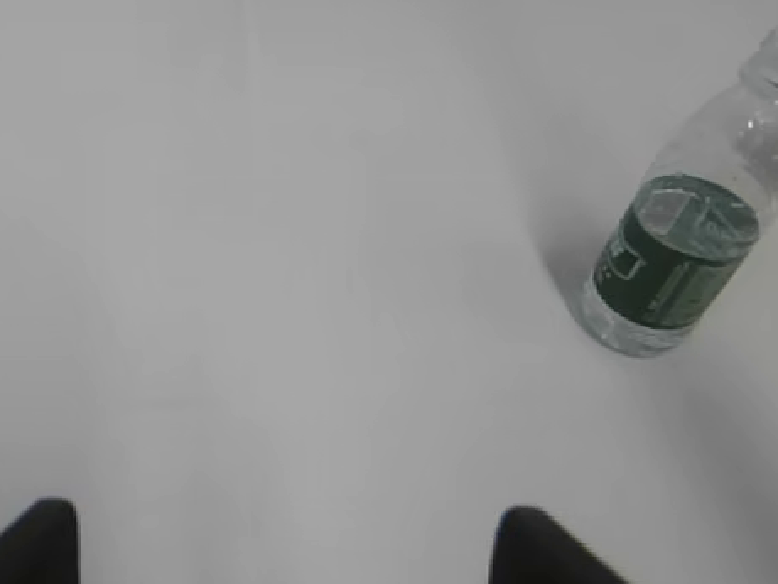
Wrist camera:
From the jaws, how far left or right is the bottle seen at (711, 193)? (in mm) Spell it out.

one hundred eighty-five millimetres right

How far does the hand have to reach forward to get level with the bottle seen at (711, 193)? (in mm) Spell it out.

two hundred sixty-one millimetres

